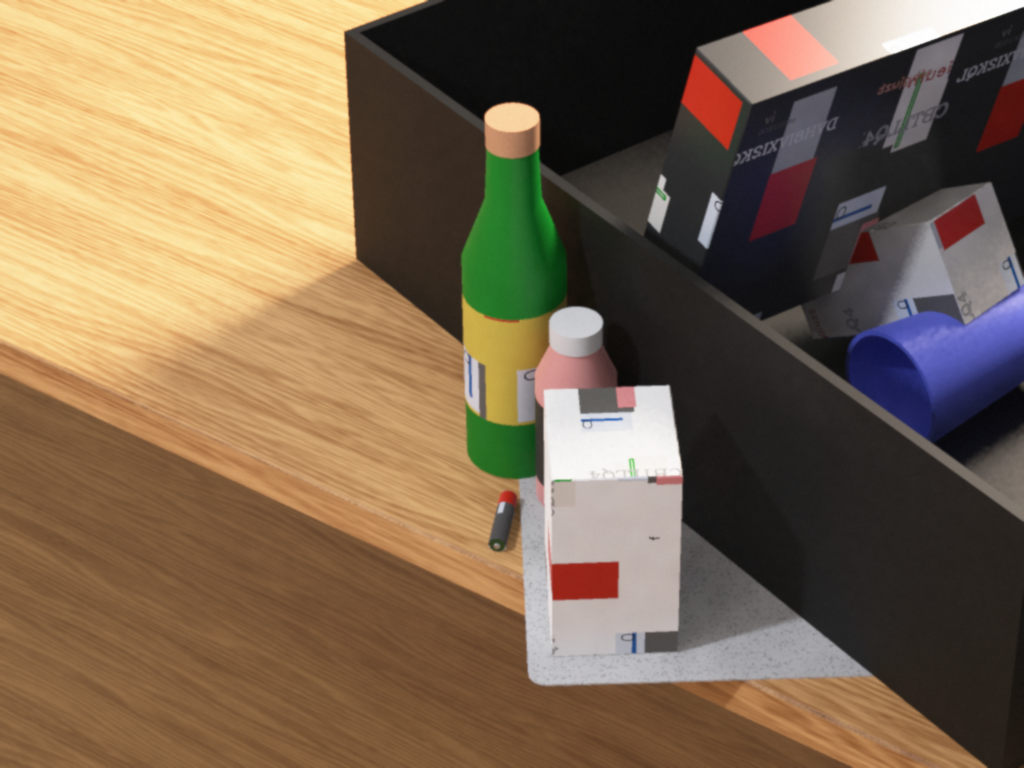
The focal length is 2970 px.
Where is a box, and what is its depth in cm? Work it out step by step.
Location: (924, 265)
Edge pixels: (803, 310), (1009, 237)
Span in the image = √((1009 - 803)² + (310 - 237)²) = 219 px
Real span ≈ 13.8 cm
Depth = focal length · real span / span in the image = 2970 · 13.8 / 219 = 187.2 cm
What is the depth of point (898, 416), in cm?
177.5
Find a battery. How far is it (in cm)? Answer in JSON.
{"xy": [502, 521], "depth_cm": 170.1}
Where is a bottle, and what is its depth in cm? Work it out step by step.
Location: (509, 296)
Edge pixels: (462, 291), (566, 291)
Span in the image = 566 - 462 = 104 px
Real span ≈ 5.9 cm
Depth = focal length · real span / span in the image = 2970 · 5.9 / 104 = 168.5 cm
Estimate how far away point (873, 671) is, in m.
1.605
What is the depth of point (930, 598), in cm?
153.4
